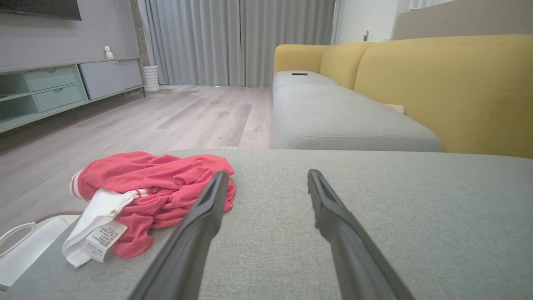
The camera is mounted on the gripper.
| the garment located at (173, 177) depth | 29.7 cm |
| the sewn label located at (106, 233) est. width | 2.5 cm |
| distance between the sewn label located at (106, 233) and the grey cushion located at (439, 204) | 44.5 cm |
